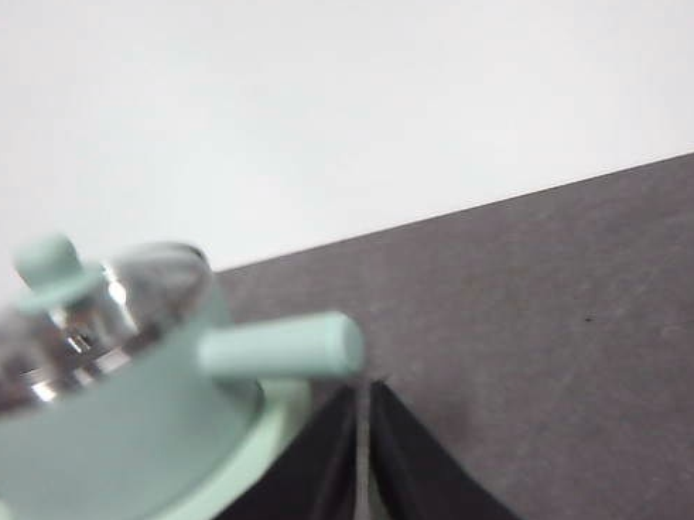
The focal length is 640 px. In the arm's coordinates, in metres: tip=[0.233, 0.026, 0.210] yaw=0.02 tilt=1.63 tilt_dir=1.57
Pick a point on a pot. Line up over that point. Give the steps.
Pot: at (95, 399)
Where the gripper would land: below the image
Error right in the image: about -0.148 m
Error up in the image: about 0.159 m
Image right, in the arm's axes = (cos(yaw), sin(yaw)) = (cos(0.02), sin(0.02)) = (1.000, 0.020)
Image up, in the arm's axes = (-sin(yaw), cos(yaw)) = (-0.020, 1.000)
Move = error right * image right + error up * image up = -0.148 * (1.000, 0.020) + 0.159 * (-0.020, 1.000) = (-0.151, 0.156) m
Goal = tip + move = (0.233, 0.026) + (-0.151, 0.156) = (0.082, 0.182) m
Length of the move = sqrt((-0.151)^2 + 0.156^2) = 0.217 m
Lined up already (within 0.02 m)? 0.217 >= 0.02, so no
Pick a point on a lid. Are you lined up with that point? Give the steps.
Lid: at (88, 317)
Where the gripper would land: below the image
Error right in the image: about -0.155 m
Error up in the image: about 0.200 m
Image right, in the arm's axes = (cos(yaw), sin(yaw)) = (cos(0.02), sin(0.02)) = (1.000, 0.020)
Image up, in the arm's axes = (-sin(yaw), cos(yaw)) = (-0.020, 1.000)
Move = error right * image right + error up * image up = -0.155 * (1.000, 0.020) + 0.200 * (-0.020, 1.000) = (-0.159, 0.197) m
Goal = tip + move = (0.233, 0.026) + (-0.159, 0.197) = (0.074, 0.223) m
Length of the move = sqrt((-0.159)^2 + 0.197^2) = 0.253 m
Lined up (within 0.02 m)? 0.253 >= 0.02, so no
